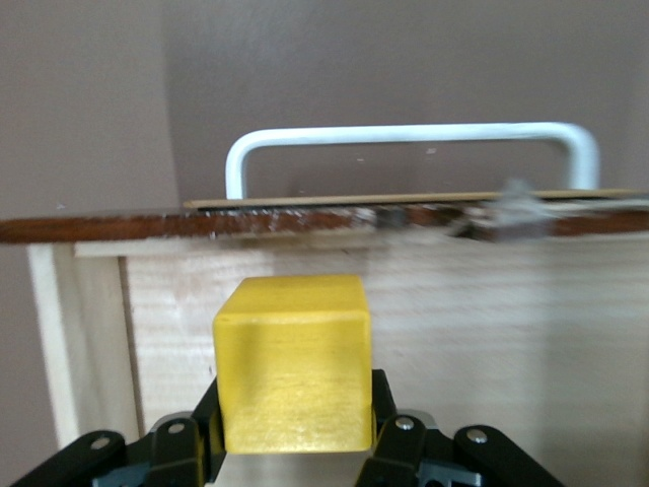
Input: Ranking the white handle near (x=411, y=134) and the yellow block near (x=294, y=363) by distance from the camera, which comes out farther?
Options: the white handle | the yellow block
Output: the white handle
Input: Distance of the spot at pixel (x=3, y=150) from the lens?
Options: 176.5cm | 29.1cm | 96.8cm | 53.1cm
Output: 29.1cm
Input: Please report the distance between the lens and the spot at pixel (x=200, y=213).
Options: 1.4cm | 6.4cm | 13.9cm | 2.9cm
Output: 13.9cm
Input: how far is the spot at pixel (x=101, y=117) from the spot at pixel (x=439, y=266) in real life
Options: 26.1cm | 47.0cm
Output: 26.1cm
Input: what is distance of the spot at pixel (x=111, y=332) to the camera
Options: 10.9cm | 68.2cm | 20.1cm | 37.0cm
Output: 20.1cm
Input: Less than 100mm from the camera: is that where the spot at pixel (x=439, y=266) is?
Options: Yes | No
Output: No
